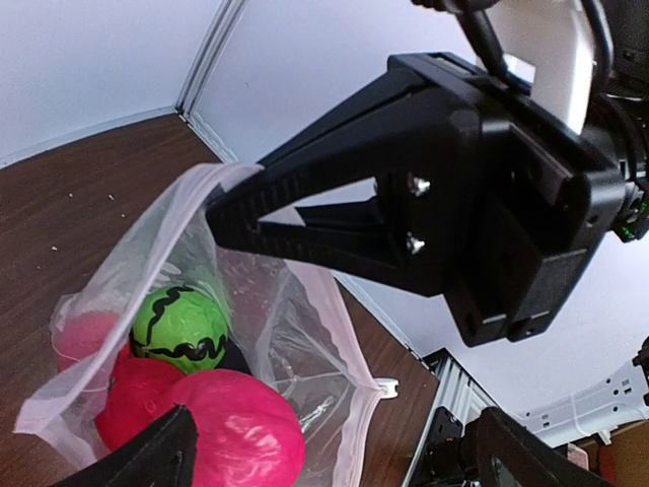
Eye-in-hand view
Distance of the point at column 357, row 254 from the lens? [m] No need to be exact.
0.11m, roughly.

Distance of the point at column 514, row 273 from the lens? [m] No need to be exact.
0.08m, roughly.

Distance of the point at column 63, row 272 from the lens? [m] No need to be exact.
0.31m, roughly.

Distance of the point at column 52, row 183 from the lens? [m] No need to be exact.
0.34m, roughly.

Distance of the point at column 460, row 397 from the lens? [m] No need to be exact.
0.58m, roughly.

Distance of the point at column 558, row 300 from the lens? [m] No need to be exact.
0.08m, roughly.

